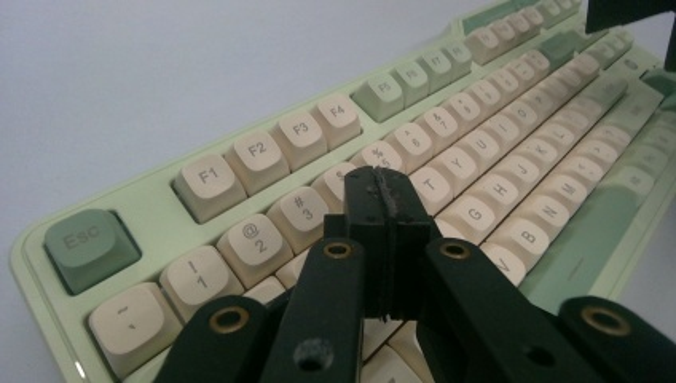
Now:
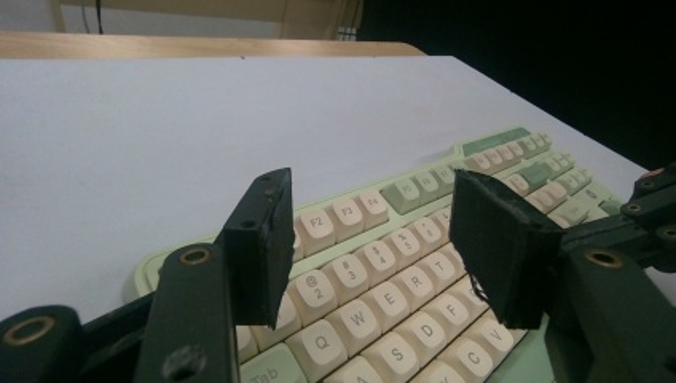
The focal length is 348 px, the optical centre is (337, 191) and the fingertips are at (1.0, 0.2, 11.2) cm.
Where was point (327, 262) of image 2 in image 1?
[275, 201]
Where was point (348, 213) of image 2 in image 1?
[302, 131]
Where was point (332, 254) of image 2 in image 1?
[283, 188]
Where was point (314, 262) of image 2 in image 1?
[259, 203]
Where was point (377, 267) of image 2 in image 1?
[341, 197]
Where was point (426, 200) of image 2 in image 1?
[412, 99]
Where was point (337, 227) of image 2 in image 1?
[287, 152]
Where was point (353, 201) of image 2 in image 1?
[309, 115]
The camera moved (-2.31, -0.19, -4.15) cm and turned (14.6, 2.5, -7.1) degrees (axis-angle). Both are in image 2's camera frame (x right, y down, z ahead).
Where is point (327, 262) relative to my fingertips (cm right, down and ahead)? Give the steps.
In image 1: (275, 201)
Lens distortion: small
With the camera's turn undone = (275, 201) rotated by (-14.6, -2.5, 7.1) degrees = (250, 283)
Parallax in x = 250 − 327 = -77 px
Pixels from centre = 250 − 337 = -87 px
Depth = (focal length × move right − pixels from centre × move ahead) ÷ parallax = (348 × (-2.31) − (-87) × (-4.15)) ÷ (-77) = (-803.88 − 361.05) ÷ (-77) = -1164.93 ÷ (-77) = 15.1 cm
Right of the camera = (x − centre x) × depth ÷ focal length = (327 − 337) × 15.1 ÷ 348 = -0.4 cm
Down from the camera = (y − centre y) × depth ÷ focal length = (262 − 191) × 15.1 ÷ 348 = 3.1 cm
Offset = (right, down, depth) − fingertips = (-0.4, 3.1, 15.1) − (1.0, 0.2, 11.2) = (-1.4, 2.9, 3.9) cm
Between the fingers? no
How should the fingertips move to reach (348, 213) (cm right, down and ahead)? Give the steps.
In image 1: (302, 131)
Lens distortion: small
With the camera's turn undone = (302, 131) rotated by (-14.6, -2.5, 7.1) degrees = (289, 215)
Parallax in x = 289 − 348 = -59 px
Pixels from centre = 289 − 337 = -48 px
Depth = (focal length × move right − pixels from centre × move ahead) ÷ parallax = (348 × (-2.31) − (-48) × (-4.15)) ÷ (-59) = (-803.88 − 199.2) ÷ (-59) = -1003.08 ÷ (-59) = 17.0 cm
Right of the camera = (x − centre x) × depth ÷ focal length = (348 − 337) × 17.0 ÷ 348 = 0.5 cm
Down from the camera = (y − centre y) × depth ÷ focal length = (213 − 191) × 17.0 ÷ 348 = 1.1 cm
Offset = (right, down, depth) − fingertips = (0.5, 1.1, 17.0) − (1.0, 0.2, 11.2) = (-0.5, 0.9, 5.8) cm
Between the fingers? no
